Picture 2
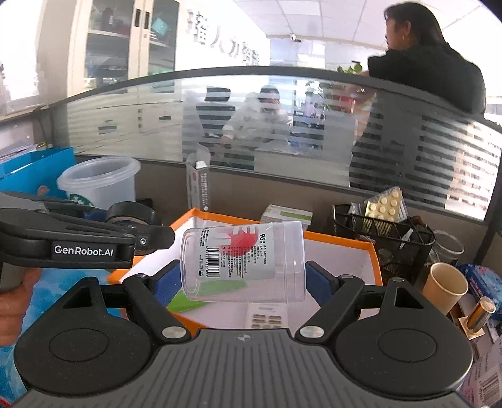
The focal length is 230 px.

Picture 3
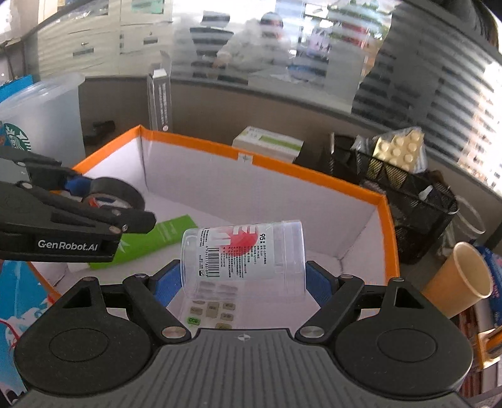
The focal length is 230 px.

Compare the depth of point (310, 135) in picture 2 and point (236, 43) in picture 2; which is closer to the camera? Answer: point (310, 135) in picture 2
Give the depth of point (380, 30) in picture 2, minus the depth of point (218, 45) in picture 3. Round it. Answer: 2.10 meters
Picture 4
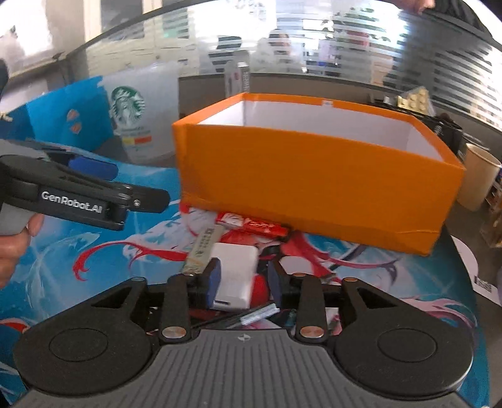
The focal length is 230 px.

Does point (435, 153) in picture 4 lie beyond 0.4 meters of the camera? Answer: no
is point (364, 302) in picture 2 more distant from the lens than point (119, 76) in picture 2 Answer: no
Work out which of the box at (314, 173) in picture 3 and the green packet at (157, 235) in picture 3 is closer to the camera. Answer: the box
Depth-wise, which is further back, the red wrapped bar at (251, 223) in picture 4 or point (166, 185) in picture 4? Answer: point (166, 185) in picture 4
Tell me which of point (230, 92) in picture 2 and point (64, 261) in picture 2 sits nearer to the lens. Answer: point (64, 261) in picture 2
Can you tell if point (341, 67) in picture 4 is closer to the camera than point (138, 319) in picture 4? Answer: no
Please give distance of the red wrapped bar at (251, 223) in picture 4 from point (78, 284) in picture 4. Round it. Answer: about 0.19 meters
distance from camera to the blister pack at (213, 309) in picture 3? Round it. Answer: about 0.19 meters
